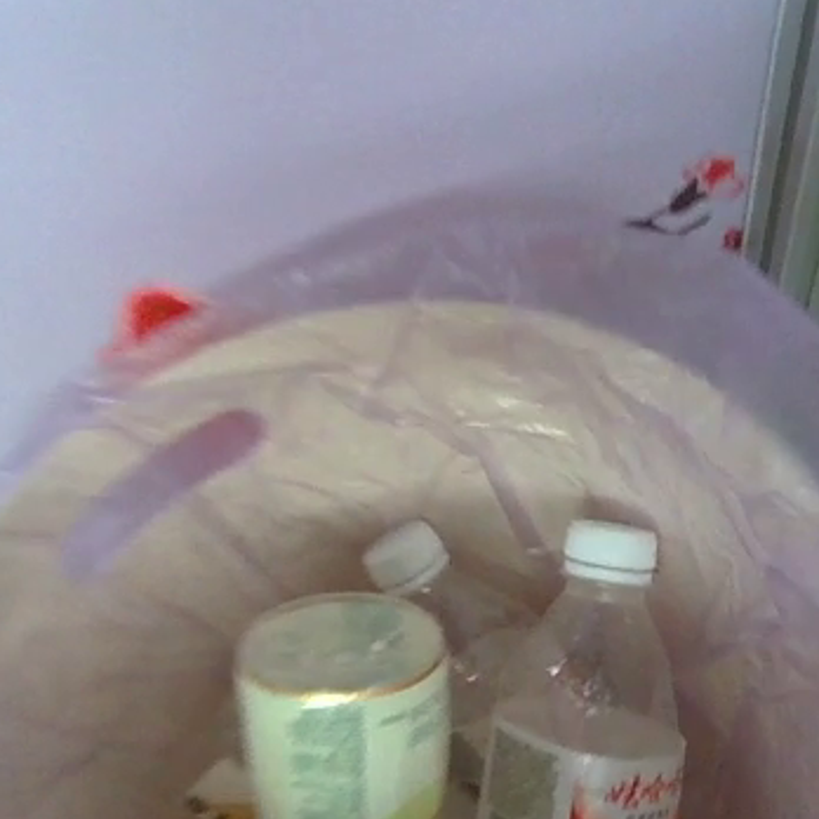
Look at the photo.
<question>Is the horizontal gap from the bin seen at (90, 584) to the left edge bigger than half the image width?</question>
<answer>no</answer>
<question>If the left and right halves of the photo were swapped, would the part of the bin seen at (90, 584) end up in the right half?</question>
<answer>yes</answer>
